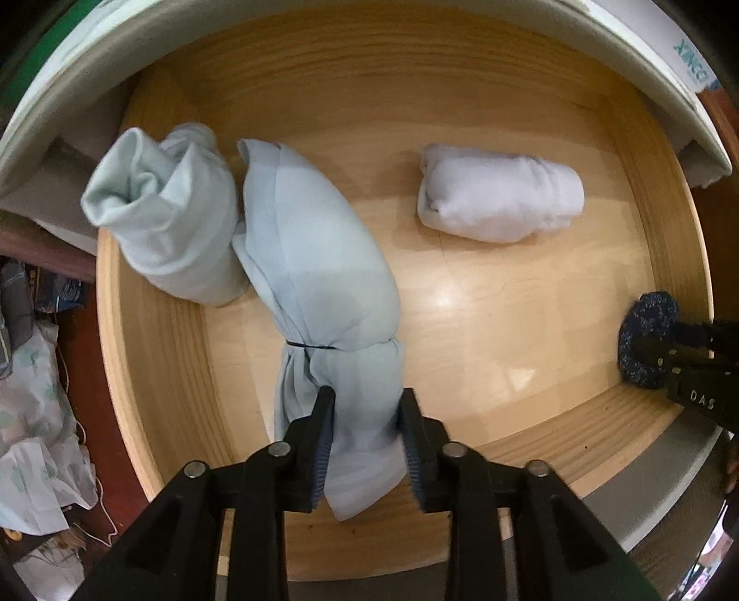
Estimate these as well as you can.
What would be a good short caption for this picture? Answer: Gripper reaching for a pale cloth bundle
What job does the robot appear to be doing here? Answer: Handling rolled fabric items in a wooden container
How far into the scene is the long pale blue rolled underwear at pixel (324, 259), counting from the camera? No need to be exact. Answer: 4 inches.
Point (340, 184) is less than 7.3 inches from camera, true? Answer: Yes.
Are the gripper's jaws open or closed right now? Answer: Partly open, around pale cloth
What's the distance to the open wooden drawer at pixel (462, 116) from the camera position? No need to be exact. Answer: 6 inches.
Could you estimate how far point (290, 168) is from the camera? No need to be exact. Answer: 4 inches.
